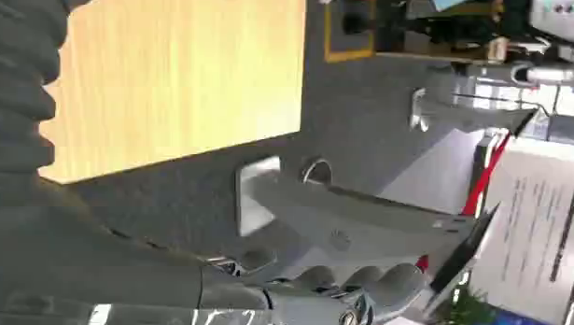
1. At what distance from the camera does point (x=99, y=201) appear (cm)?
128.3 centimeters
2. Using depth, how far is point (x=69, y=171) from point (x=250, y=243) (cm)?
160.6 centimeters
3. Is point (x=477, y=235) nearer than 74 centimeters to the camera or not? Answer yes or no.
no
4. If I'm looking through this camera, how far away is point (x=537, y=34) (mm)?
1795 millimeters
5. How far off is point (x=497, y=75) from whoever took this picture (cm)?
197.3 centimeters
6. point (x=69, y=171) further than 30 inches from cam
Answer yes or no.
no
